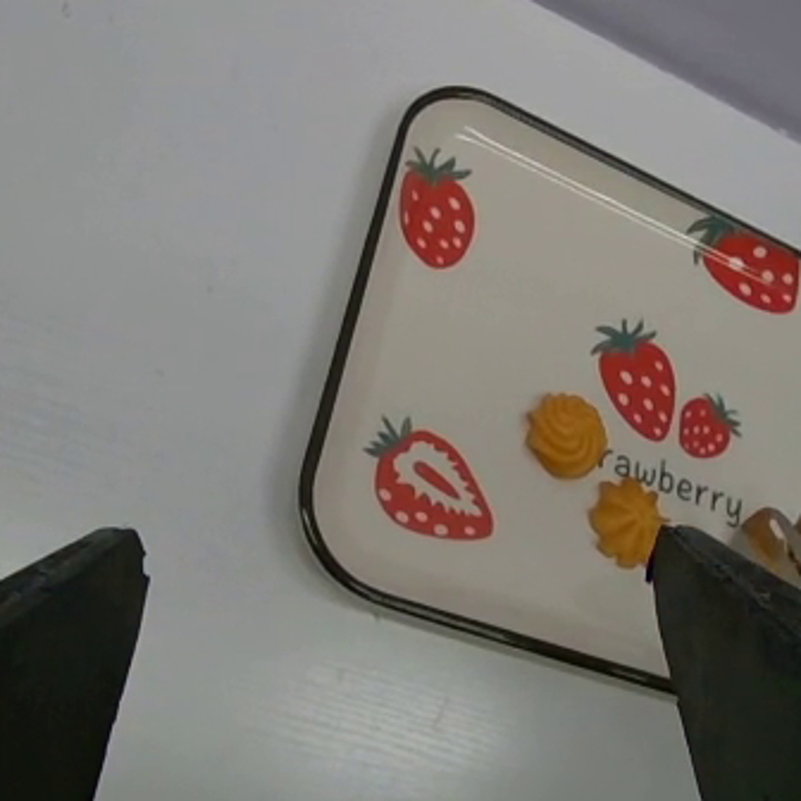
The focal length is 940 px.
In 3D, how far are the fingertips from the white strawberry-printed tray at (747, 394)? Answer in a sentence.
The white strawberry-printed tray at (747, 394) sits 395 mm from the gripper's fingertips.
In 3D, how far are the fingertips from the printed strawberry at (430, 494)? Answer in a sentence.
The printed strawberry at (430, 494) sits 260 mm from the gripper's fingertips.
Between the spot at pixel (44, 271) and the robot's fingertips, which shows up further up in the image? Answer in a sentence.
The spot at pixel (44, 271) is further up in the image.
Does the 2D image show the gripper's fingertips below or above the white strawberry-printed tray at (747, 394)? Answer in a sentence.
In the 2D image, the gripper's fingertips are below the white strawberry-printed tray at (747, 394).
